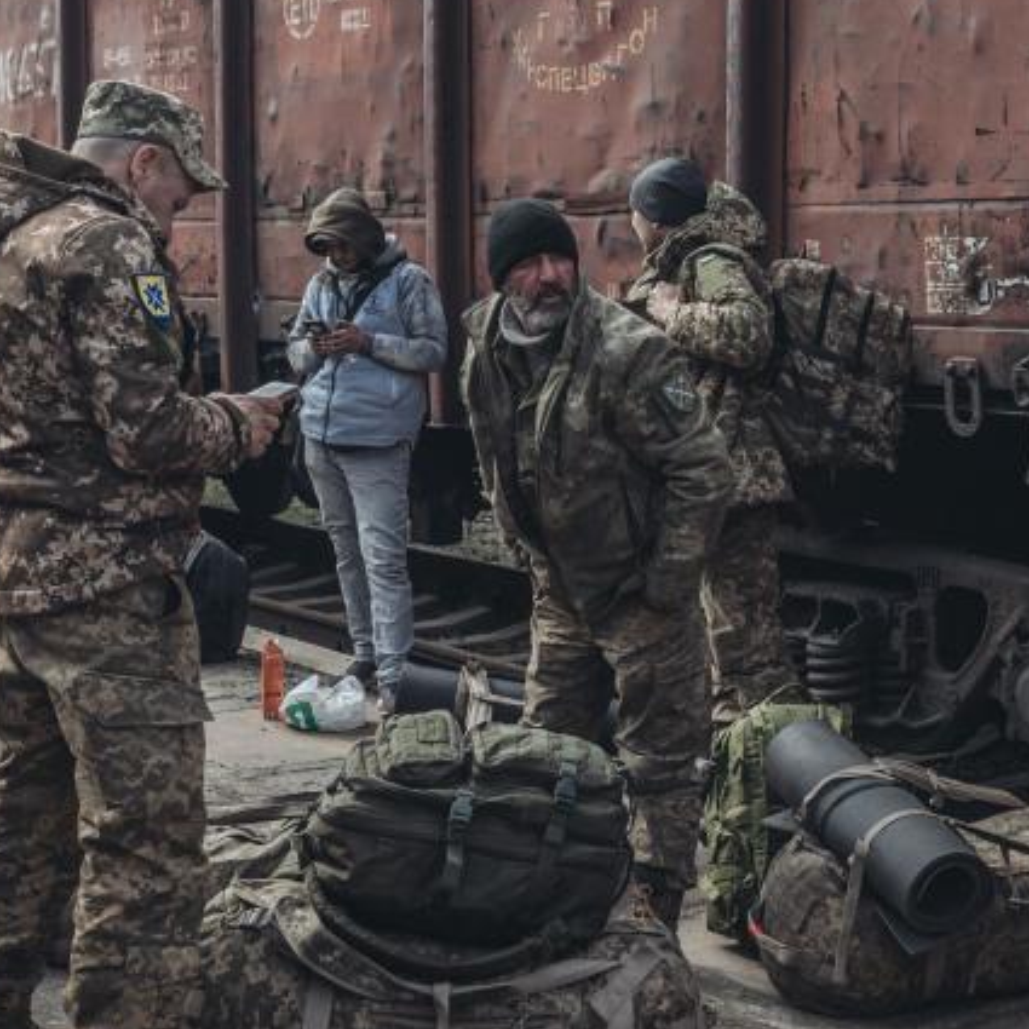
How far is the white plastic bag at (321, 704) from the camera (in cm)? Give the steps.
Edges: (281, 706), (372, 708)
Real size ≈ 30.6 cm
Size in pixels = √((372 − 281)² + (708 − 706)²) = 91 px
Focal length ≈ 2180 px
Distance from the camera = focal length × real size / size in pixels = 2180 × 30.6 / 91 = 733.1 cm
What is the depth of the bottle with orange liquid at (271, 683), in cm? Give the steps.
Edges: (273, 638), (273, 720)
Real size ≈ 28.5 cm
Size in pixels = 720 − 638 = 82 px
Distance from the camera = focal length × real size / size in pixels = 2180 × 28.5 / 82 = 757.7 cm
